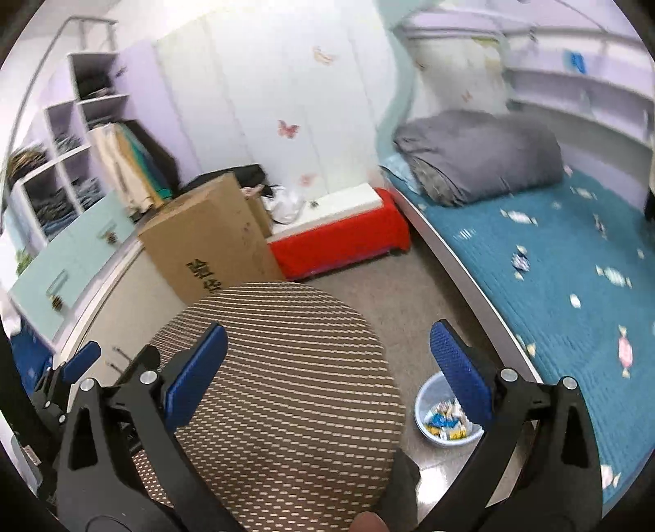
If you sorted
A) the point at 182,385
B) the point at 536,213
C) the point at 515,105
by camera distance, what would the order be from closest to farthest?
the point at 182,385 < the point at 536,213 < the point at 515,105

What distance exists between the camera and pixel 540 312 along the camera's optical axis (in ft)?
1.623

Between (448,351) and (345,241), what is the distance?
1.326 meters

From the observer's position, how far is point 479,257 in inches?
29.33

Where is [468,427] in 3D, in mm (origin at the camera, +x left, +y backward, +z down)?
(-476, -605, 594)

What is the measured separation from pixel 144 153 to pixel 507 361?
1.736m

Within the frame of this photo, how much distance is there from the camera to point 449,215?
0.987 meters

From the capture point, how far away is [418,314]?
1146mm

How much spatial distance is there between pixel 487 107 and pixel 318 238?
60.08 inches

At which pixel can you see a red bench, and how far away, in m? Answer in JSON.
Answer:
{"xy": [340, 242], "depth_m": 1.413}

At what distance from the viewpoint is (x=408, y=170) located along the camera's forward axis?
1.304m

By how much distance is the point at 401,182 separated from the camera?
135.7 centimetres

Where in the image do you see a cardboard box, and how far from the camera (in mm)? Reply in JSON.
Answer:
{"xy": [209, 237], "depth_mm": 927}

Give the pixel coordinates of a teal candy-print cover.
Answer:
(565, 262)

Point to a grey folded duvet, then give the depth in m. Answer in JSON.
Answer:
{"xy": [479, 164], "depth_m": 0.905}

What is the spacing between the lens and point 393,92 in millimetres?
1284

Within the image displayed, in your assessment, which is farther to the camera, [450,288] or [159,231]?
[450,288]

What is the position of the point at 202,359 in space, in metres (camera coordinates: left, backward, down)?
(0.049, -0.083, 0.042)

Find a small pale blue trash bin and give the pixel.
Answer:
[426, 403]

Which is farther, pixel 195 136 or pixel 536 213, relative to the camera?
pixel 195 136

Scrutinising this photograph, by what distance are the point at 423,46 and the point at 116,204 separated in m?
1.931

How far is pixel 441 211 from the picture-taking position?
1026 mm
